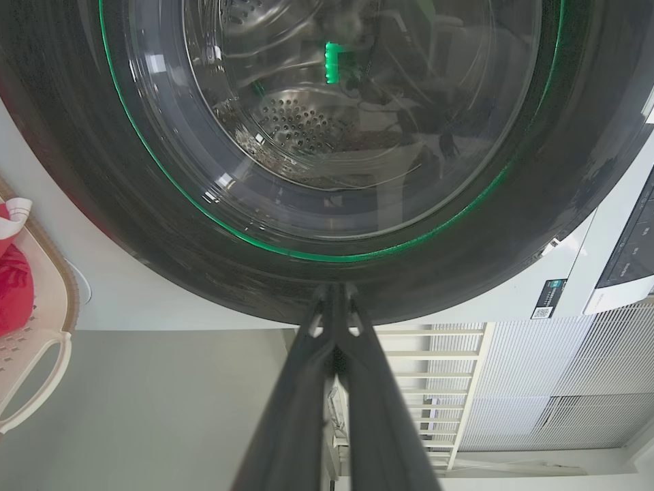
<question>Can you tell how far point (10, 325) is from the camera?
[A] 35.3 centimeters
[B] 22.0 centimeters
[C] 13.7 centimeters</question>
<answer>A</answer>
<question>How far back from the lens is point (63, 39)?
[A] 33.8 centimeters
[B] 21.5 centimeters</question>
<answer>B</answer>
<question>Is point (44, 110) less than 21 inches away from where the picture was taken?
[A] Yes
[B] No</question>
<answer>A</answer>
